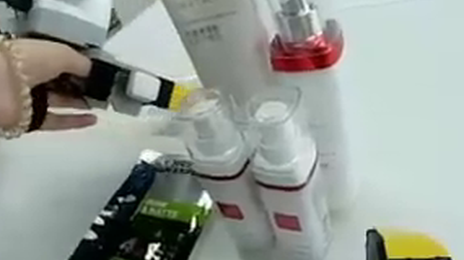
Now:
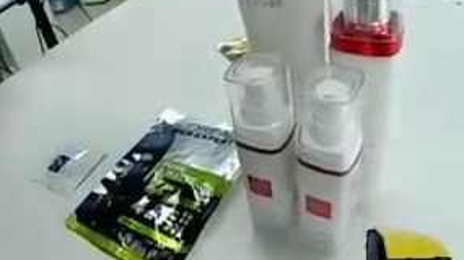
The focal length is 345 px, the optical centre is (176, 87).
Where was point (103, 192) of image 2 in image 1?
[93, 237]
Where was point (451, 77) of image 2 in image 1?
[418, 66]
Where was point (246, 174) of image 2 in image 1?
[216, 202]
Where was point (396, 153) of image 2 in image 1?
[370, 154]
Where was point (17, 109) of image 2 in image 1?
[6, 169]
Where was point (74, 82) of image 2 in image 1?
[56, 135]
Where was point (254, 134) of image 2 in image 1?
[211, 164]
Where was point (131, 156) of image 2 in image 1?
[115, 200]
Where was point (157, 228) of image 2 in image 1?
out of view
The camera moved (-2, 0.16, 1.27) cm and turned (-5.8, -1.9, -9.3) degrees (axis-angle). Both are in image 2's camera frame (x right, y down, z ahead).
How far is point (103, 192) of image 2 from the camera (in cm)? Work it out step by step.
In image 1: (93, 237)
Lens distortion: too large to triangulate
Estimated depth ≈ 28.7 cm
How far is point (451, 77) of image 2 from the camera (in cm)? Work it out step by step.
In image 1: (418, 66)
Lens distortion: too large to triangulate
Estimated depth ≈ 27.4 cm
